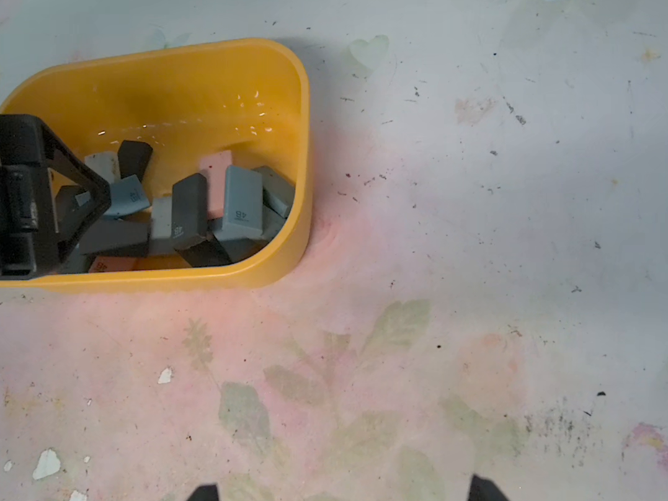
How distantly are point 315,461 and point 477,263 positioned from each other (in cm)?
16.2

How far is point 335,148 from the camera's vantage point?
33.6cm

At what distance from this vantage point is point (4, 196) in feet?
0.583

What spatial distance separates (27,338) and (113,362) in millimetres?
83

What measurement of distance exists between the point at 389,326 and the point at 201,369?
136 millimetres

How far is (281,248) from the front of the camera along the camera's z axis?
25.1 centimetres

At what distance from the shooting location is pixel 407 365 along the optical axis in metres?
0.272

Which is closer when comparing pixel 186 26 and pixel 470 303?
pixel 470 303

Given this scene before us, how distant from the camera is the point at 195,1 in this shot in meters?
0.421

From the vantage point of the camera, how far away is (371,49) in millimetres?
362

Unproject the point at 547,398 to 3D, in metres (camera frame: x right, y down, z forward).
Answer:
(0.130, 0.084, 0.252)

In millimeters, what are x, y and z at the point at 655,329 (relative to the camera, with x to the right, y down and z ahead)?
(196, 45, 255)

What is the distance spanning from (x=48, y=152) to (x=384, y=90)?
0.807 feet

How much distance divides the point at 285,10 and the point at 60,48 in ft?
0.788

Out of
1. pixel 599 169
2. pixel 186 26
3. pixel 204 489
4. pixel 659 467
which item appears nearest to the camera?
pixel 204 489

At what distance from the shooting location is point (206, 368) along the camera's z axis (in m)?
0.295

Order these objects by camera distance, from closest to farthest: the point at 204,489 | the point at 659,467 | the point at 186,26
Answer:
the point at 204,489 → the point at 659,467 → the point at 186,26

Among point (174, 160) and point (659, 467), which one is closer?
point (659, 467)

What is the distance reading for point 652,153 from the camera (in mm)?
291

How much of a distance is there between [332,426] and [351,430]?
13 mm

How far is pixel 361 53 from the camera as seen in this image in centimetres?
36.3

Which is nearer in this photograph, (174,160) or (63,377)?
(63,377)

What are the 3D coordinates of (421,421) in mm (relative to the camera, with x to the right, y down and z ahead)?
(55, 100, 260)
